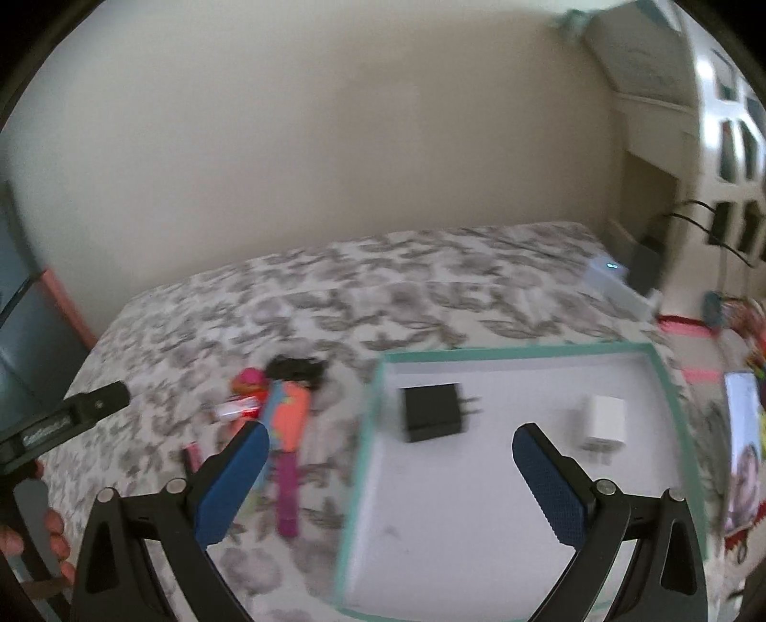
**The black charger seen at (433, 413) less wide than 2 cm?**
no

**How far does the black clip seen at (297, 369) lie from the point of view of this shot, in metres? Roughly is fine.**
around 0.30 m

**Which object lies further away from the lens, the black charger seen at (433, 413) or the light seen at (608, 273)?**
the light

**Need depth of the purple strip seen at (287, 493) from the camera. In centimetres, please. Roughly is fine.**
around 22 cm

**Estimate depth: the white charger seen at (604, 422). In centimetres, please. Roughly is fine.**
around 18 cm

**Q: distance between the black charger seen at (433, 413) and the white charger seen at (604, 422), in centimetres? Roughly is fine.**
around 15 cm

